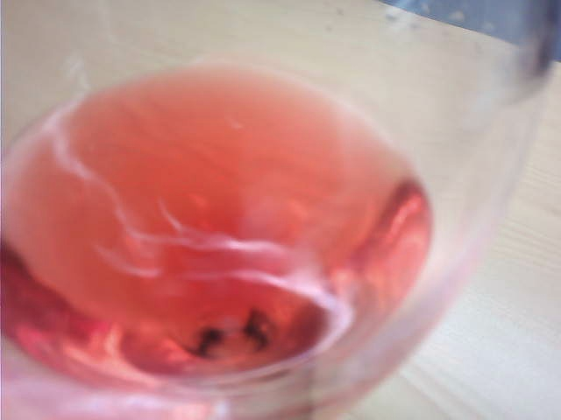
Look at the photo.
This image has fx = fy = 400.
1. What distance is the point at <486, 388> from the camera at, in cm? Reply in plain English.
The camera is separated from the point at <486, 388> by 22.5 centimeters.
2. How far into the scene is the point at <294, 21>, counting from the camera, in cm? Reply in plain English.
The point at <294, 21> is at a depth of 46.4 centimeters.
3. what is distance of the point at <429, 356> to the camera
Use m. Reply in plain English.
Measured from the camera, the point at <429, 356> is 0.236 meters away.
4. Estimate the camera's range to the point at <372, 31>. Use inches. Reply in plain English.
In camera coordinates, the point at <372, 31> has a depth of 17.4 inches.
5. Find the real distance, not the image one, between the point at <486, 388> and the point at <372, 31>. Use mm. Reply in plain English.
The point at <486, 388> and the point at <372, 31> are 369 millimeters apart.
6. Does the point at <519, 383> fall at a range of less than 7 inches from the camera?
No
